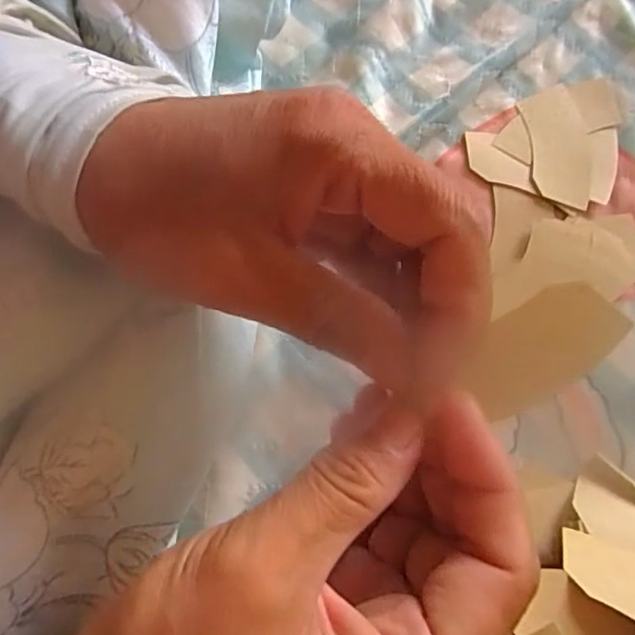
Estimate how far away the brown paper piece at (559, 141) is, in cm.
25.1
